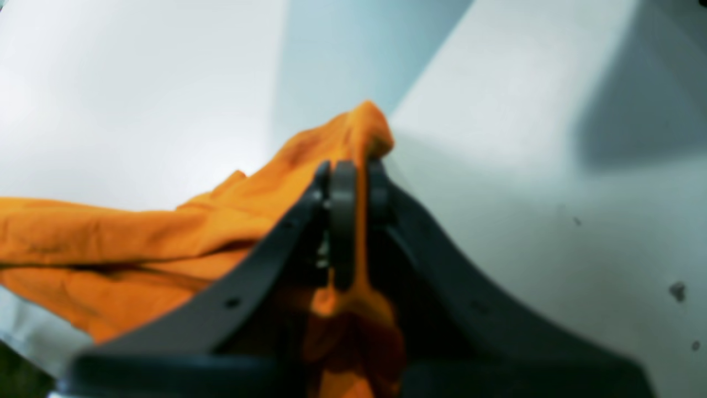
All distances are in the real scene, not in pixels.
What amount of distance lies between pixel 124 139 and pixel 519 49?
13.67 inches

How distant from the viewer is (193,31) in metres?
0.284

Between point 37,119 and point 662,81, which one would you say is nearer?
point 662,81

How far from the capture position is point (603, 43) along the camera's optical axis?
0.601 ft

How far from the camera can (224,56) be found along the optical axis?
269 millimetres

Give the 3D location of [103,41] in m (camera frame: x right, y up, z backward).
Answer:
(-0.271, 0.170, -0.322)

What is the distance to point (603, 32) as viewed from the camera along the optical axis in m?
0.184

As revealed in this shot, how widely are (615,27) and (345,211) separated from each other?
216mm

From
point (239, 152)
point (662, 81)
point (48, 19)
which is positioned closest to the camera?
point (662, 81)

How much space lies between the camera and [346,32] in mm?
236

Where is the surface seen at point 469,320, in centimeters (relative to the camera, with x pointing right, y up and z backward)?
(2.1, -2.2, -5.4)

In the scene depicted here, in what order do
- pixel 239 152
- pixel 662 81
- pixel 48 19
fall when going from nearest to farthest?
pixel 662 81 < pixel 239 152 < pixel 48 19

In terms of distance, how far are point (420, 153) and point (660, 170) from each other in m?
0.133

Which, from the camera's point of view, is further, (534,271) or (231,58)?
(231,58)

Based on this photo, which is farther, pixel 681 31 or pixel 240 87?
pixel 240 87

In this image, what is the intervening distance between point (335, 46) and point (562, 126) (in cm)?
16.9

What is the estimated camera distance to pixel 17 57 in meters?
0.368

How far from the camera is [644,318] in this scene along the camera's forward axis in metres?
0.160

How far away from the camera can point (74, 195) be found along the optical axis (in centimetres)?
30.1

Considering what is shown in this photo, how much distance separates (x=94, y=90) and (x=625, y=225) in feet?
1.535

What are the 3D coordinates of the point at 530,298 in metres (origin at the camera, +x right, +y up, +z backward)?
(0.103, -0.058, -0.177)

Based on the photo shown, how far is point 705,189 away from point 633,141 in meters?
0.042

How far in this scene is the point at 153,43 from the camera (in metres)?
0.298
